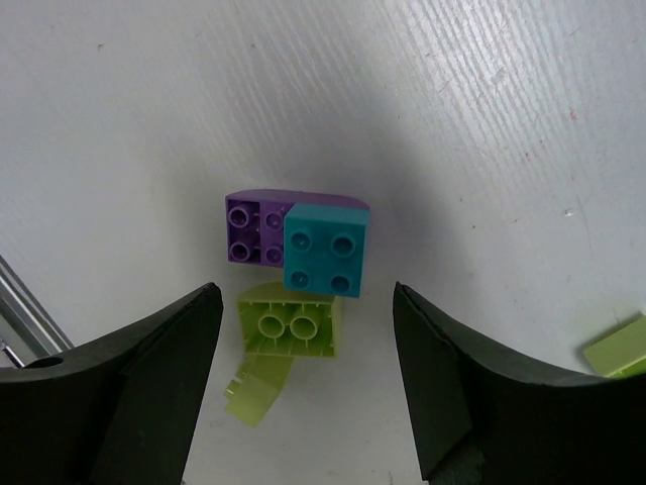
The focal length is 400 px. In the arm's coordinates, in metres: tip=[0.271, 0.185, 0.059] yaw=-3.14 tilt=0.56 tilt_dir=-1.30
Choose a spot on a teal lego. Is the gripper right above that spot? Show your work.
Teal lego: at (325, 249)
Going straight down, the gripper lands at: (311, 282)
Error right in the image ≈ 0.006 m
Error up in the image ≈ 0.014 m
Image right, in the arm's axes = (cos(yaw), sin(yaw)) = (cos(-3.14), sin(-3.14)) = (-1.000, -0.002)
Image up, in the arm's axes = (-sin(yaw), cos(yaw)) = (0.002, -1.000)
Move = error right × image right + error up × image up = 0.006 × (-1.000, -0.002) + 0.014 × (0.002, -1.000) = (-0.006, -0.014) m
Target = tip + move = (0.271, 0.185) + (-0.006, -0.014) = (0.265, 0.171) m
Length of the move = √((-0.006)² + (-0.014)²) = 0.015 m
Lined up (within 0.02 m)? 0.015 < 0.02, so yes
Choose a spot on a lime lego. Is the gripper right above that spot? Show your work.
Lime lego: at (290, 321)
Going straight down, the gripper lands at: (311, 282)
Error right in the image ≈ -0.014 m
Error up in the image ≈ -0.031 m
Image right, in the arm's axes = (cos(yaw), sin(yaw)) = (cos(-3.14), sin(-3.14)) = (-1.000, -0.002)
Image up, in the arm's axes = (-sin(yaw), cos(yaw)) = (0.002, -1.000)
Move = error right × image right + error up × image up = -0.014 × (-1.000, -0.002) + (-0.031) × (0.002, -1.000) = (0.014, 0.031) m
Target = tip + move = (0.271, 0.185) + (0.014, 0.031) = (0.285, 0.216) m
Length of the move = √(0.014² + 0.031²) = 0.034 m
Lined up (within 0.02 m)? 0.034 ≥ 0.02, so no
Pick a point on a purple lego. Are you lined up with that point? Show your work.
Purple lego: at (249, 229)
Going straight down, the gripper lands at: (311, 282)
Error right in the image ≈ -0.033 m
Error up in the image ≈ 0.013 m
Image right, in the arm's axes = (cos(yaw), sin(yaw)) = (cos(-3.14), sin(-3.14)) = (-1.000, -0.002)
Image up, in the arm's axes = (-sin(yaw), cos(yaw)) = (0.002, -1.000)
Move = error right × image right + error up × image up = -0.033 × (-1.000, -0.002) + 0.013 × (0.002, -1.000) = (0.033, -0.013) m
Target = tip + move = (0.271, 0.185) + (0.033, -0.013) = (0.304, 0.172) m
Length of the move = √(0.033² + (-0.013)²) = 0.035 m
Lined up (within 0.02 m)? 0.035 ≥ 0.02, so no
